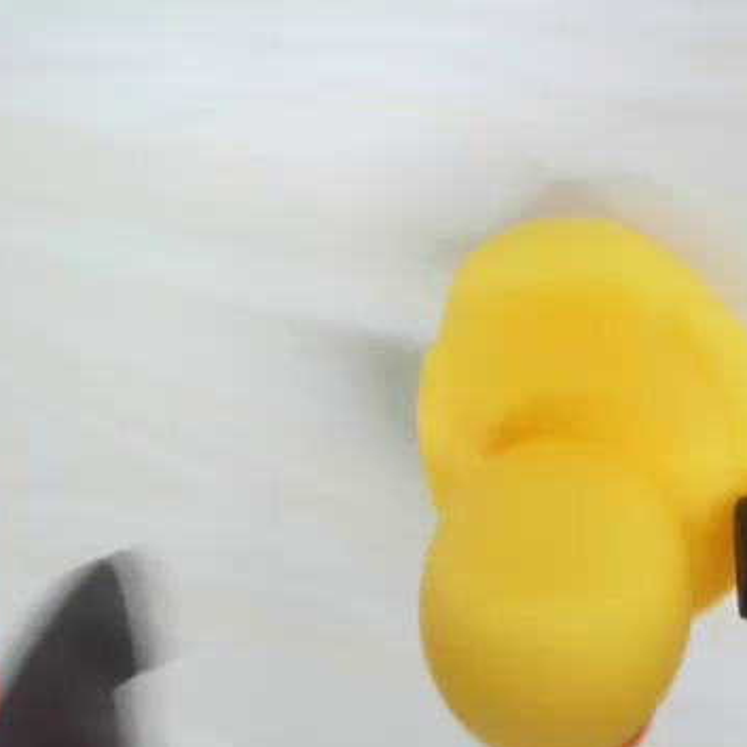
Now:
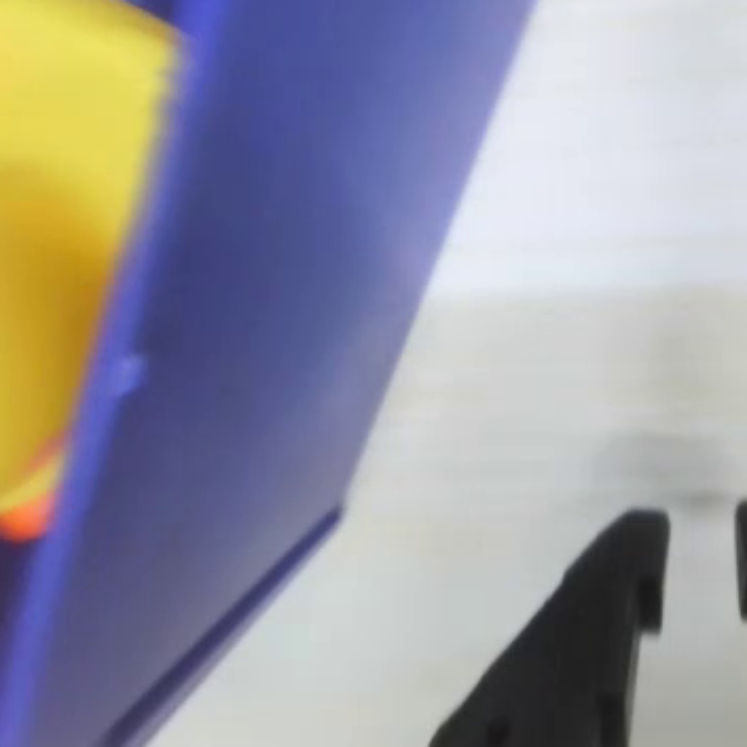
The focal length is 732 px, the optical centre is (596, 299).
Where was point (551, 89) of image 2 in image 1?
out of view
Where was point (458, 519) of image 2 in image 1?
out of view
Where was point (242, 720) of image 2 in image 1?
out of view
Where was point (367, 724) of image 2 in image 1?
out of view
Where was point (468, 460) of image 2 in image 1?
out of view
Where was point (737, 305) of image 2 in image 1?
out of view
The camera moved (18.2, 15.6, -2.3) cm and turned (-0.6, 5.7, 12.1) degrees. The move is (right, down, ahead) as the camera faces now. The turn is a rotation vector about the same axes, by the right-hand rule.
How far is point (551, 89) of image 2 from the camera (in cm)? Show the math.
In image 1: out of view, so can't triangulate
Estimated depth ≈ 12.9 cm
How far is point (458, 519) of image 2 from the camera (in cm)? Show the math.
In image 1: out of view, so can't triangulate
Estimated depth ≈ 13.0 cm
